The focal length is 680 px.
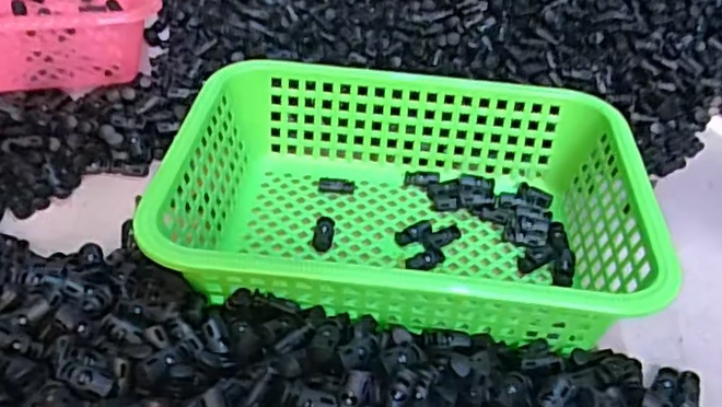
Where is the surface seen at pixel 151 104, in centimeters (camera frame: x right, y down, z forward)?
(-17.6, -8.3, 57.5)

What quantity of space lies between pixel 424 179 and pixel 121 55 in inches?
11.04

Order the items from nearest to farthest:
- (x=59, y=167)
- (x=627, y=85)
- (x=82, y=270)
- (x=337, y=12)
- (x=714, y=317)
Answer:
(x=82, y=270)
(x=714, y=317)
(x=59, y=167)
(x=627, y=85)
(x=337, y=12)

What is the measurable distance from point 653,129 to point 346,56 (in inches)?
11.48

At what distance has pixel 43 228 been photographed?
487 millimetres

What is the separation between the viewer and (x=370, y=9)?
719 millimetres

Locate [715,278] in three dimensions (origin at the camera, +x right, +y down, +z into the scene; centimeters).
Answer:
(25.2, 5.3, 48.6)

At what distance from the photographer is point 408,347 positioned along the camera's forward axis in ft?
1.182

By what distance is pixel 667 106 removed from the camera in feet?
2.072

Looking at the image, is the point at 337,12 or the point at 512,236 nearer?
the point at 512,236

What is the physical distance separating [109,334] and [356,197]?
22.5 cm

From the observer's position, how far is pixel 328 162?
1.796ft

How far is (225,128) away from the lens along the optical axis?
1.640ft

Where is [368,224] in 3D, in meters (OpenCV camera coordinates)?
(0.005, 0.016, 0.497)

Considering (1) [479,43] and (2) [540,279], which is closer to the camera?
(2) [540,279]

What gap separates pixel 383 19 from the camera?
0.698 m

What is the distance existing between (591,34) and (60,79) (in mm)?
492

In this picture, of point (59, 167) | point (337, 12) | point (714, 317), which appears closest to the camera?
point (714, 317)

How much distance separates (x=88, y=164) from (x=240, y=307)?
0.228 metres

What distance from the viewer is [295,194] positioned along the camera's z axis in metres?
0.523

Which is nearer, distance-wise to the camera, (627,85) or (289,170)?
(289,170)

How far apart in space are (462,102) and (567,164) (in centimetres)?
9.3

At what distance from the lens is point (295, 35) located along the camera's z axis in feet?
2.195
